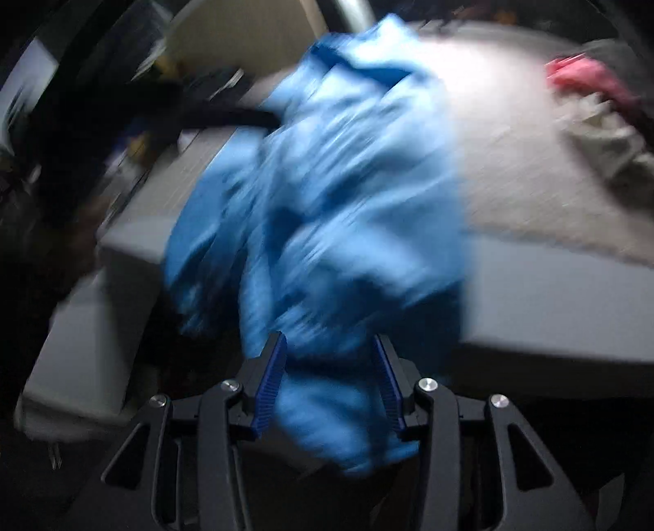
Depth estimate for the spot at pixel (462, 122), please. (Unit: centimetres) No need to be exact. 17 centimetres or so.
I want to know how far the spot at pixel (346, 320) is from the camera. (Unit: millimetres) 115 millimetres or so.
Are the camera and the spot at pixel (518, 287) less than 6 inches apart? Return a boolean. True
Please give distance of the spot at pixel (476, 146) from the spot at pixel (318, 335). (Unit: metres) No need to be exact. About 0.18 metres apart.
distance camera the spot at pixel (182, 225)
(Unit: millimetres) 222 millimetres or so.
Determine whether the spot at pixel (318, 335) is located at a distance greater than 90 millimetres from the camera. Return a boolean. True
